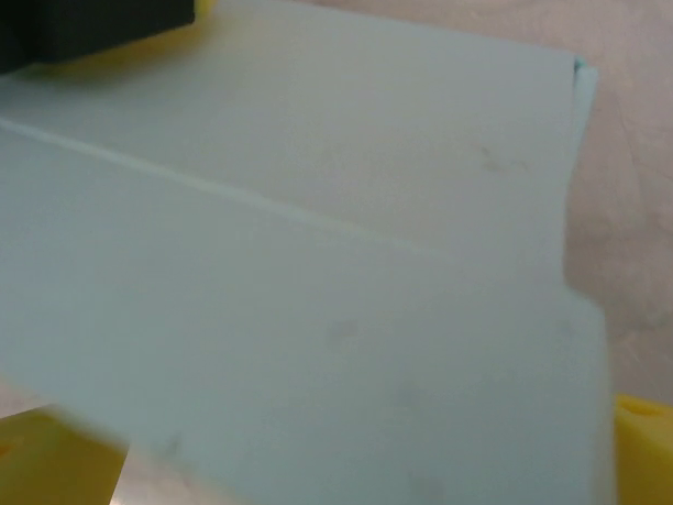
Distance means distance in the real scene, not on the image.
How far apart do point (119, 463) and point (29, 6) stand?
0.093 metres

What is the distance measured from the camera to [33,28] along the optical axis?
0.083m

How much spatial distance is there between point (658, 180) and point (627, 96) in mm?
37

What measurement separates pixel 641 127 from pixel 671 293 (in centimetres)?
6.3

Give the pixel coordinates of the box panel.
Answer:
(319, 260)

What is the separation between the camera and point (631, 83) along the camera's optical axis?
0.165 meters

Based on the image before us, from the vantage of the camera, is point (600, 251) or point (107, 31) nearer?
point (107, 31)

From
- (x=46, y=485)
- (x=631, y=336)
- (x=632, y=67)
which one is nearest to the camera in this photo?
(x=46, y=485)

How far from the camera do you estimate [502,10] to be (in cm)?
18.5

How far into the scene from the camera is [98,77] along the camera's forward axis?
0.347 feet

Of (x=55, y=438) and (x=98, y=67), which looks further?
(x=98, y=67)

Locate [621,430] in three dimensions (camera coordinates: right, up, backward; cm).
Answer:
(4.9, -3.1, -7.4)

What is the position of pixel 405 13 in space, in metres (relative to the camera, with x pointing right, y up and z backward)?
(0.031, 0.107, -0.192)

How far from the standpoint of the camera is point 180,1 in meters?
0.102

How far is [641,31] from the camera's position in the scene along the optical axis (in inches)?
6.76

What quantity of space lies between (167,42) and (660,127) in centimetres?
17.1

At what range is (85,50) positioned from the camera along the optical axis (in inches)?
3.51

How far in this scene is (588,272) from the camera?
145mm
